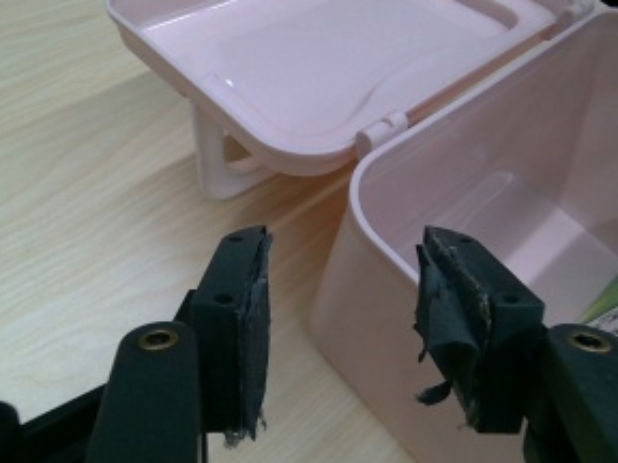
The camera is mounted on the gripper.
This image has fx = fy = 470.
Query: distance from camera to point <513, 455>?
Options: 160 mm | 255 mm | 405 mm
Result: 160 mm
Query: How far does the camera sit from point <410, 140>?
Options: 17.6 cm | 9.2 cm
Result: 17.6 cm
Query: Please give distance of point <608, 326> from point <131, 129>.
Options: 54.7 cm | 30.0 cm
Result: 30.0 cm
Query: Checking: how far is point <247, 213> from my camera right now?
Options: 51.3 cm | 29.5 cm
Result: 29.5 cm
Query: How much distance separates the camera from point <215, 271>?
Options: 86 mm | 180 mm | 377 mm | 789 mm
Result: 86 mm
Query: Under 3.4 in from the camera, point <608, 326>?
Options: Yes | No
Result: No
